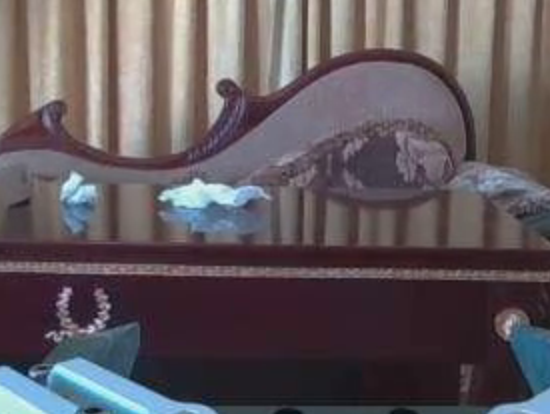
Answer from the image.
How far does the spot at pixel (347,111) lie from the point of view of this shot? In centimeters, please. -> 248.0 cm
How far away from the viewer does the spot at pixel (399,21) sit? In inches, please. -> 119.9 in
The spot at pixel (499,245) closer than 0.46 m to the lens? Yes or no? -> no
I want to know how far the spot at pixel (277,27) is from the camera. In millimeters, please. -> 3020 mm
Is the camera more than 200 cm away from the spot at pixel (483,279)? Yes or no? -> no
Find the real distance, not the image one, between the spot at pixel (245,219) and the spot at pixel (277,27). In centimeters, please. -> 203.6 cm
